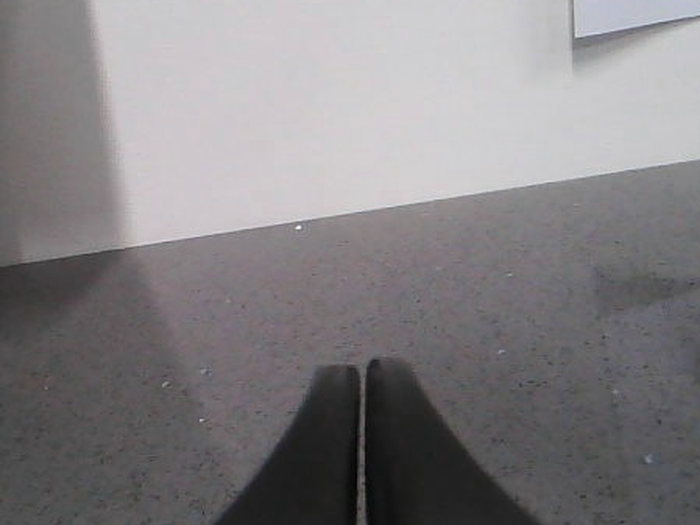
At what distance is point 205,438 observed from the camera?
1.212 ft

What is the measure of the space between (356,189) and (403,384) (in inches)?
22.16

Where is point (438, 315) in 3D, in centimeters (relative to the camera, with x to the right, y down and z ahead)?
(5.1, 3.1, 44.8)

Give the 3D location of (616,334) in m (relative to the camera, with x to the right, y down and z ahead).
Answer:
(0.135, 0.036, 0.393)

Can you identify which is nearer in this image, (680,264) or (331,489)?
(331,489)

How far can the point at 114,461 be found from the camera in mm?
366

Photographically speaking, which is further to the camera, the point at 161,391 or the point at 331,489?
the point at 161,391

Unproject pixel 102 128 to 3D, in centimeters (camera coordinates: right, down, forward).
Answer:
(-21.3, -11.6, 66.0)

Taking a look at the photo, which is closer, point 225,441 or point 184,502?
point 184,502

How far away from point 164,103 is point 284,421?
14.56 inches

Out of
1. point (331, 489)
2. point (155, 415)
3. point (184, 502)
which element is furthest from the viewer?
point (155, 415)

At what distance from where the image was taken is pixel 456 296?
1.534 ft

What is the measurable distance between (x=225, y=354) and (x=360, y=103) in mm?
275

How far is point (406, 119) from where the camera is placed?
2.092ft

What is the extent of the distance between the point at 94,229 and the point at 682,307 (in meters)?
0.50

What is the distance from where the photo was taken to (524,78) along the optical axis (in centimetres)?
61.8

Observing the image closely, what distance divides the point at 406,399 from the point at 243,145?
575mm

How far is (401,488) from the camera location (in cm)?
8.3

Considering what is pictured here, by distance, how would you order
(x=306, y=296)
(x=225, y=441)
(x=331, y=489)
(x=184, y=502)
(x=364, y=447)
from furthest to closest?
(x=306, y=296), (x=225, y=441), (x=184, y=502), (x=364, y=447), (x=331, y=489)

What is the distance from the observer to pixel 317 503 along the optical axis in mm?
79

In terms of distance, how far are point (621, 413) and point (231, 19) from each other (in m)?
0.44

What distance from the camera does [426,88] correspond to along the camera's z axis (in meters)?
0.63

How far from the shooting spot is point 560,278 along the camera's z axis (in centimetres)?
46.6
